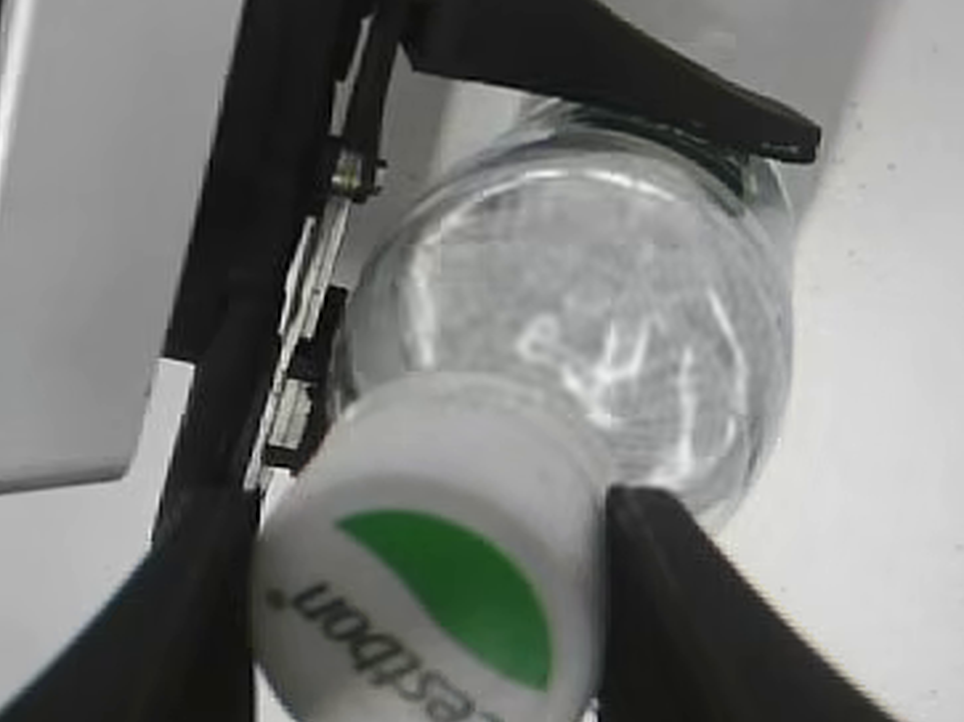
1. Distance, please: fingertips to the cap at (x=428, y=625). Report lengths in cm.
1.6
